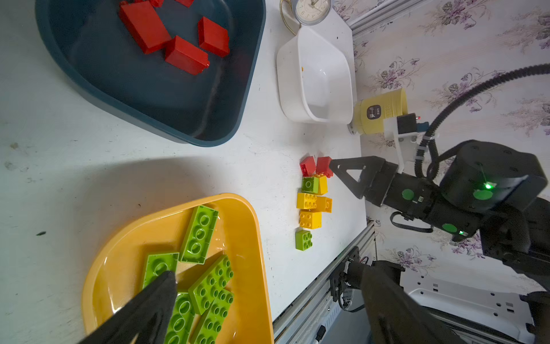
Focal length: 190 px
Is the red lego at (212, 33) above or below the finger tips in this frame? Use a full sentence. The red lego at (212, 33) appears above the finger tips in the frame.
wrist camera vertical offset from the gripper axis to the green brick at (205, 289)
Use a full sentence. Relative to where the jaws point in the wrist view, the green brick at (205, 289) is 0.135m down.
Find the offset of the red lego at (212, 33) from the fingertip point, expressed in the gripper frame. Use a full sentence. Using the gripper's own axes, the move from the fingertips to the red lego at (212, 33) is 0.076m left, 0.124m up and 0.252m forward.
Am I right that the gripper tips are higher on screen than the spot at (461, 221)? No.
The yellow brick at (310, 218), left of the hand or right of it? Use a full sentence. To center on the yellow brick at (310, 218), the arm must translate right.
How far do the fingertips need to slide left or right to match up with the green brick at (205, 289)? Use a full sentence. The TCP must translate sideways to align with the green brick at (205, 289), by 0.077m left.
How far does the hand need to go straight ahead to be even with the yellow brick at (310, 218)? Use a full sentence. The forward offset of the yellow brick at (310, 218) from the gripper's fingertips along the tool axis is 0.262m.
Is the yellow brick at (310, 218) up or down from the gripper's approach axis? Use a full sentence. In the end effector's frame, pointing straight at the yellow brick at (310, 218) requires the gripper to move down.
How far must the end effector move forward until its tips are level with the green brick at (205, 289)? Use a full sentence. Projected onto the approach axis, the distance from the fingertips to the green brick at (205, 289) comes to 0.086m.
